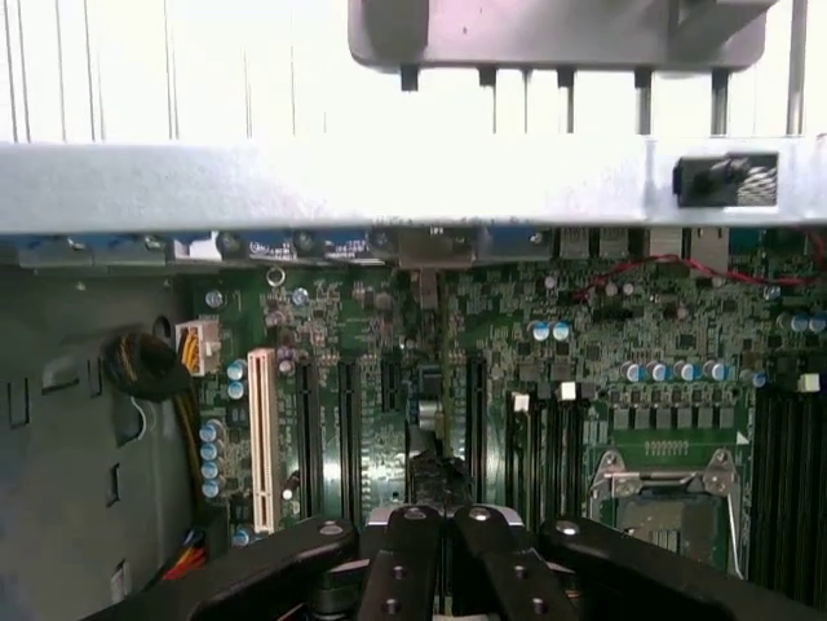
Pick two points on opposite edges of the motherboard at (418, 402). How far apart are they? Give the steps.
Actual span ≈ 29.6 cm
Edge pixels: (199, 402), (808, 402)
Apparent span = 808 − 199 = 609 px
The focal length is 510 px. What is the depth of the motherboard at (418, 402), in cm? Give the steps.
Distance from the camera = focal length × actual span ÷ apparent span = 510 × 29.6 ÷ 609 = 24.8 cm
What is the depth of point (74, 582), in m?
0.168
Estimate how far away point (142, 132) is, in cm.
25.5
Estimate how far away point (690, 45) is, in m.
0.247
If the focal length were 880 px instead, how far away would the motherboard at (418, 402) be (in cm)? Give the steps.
Distance from the camera = focal length × actual span ÷ apparent span = 880 × 29.6 ÷ 609 = 42.8 cm
